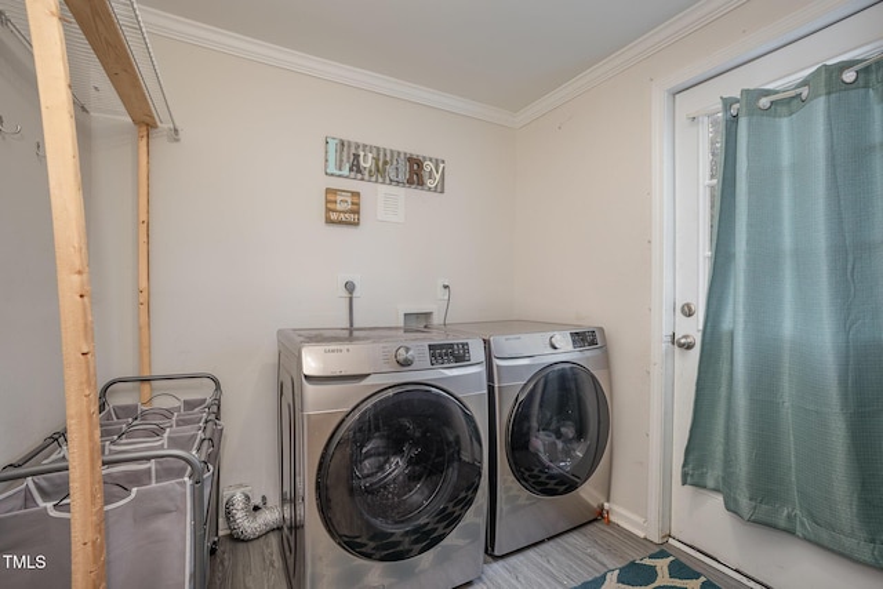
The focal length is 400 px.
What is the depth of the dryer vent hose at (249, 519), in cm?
177.5
